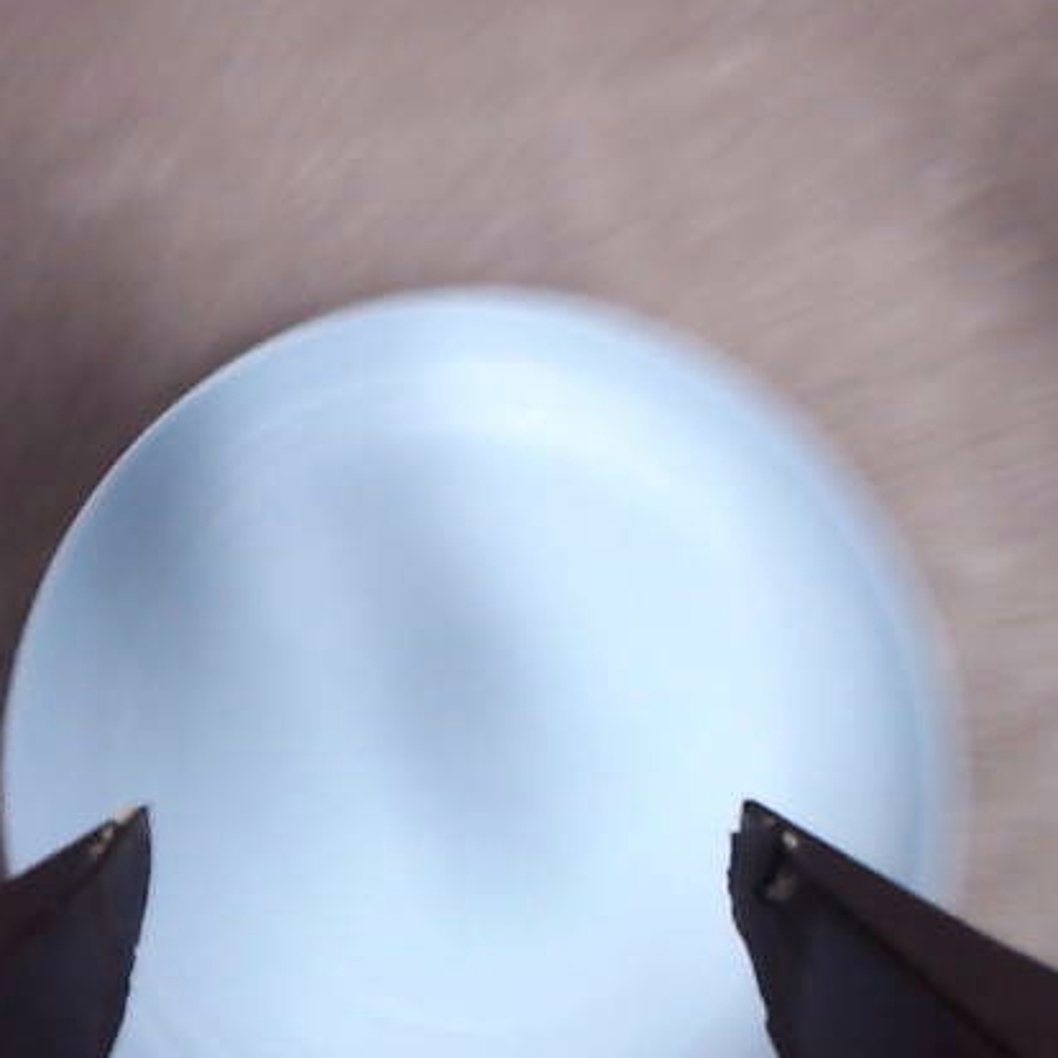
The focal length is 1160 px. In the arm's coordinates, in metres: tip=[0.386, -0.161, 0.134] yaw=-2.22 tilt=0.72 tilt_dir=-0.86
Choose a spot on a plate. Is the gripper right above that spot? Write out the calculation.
Plate: pixel (451, 614)
Where the gripper would land: (342, 931)
Offset right in the image: about 0.022 m
Offset up in the image: about 0.071 m
Image right, in the arm's axes = (cos(yaw), sin(yaw)) = (cos(-2.22), sin(-2.22)) = (-0.605, -0.797)
Image up, in the arm's axes = (-sin(yaw), cos(yaw)) = (0.797, -0.605)
Move = offset right * image right + offset up * image up = 0.022 * (-0.605, -0.797) + 0.071 * (0.797, -0.605) = (0.043, -0.060) m
Goal = tip + move = (0.386, -0.161) + (0.043, -0.060) = (0.429, -0.221) m
Length of the move = sqrt(0.043^2 + (-0.060)^2) = 0.074 m
Lined up (within 0.02 m)? 0.074 >= 0.02, so no
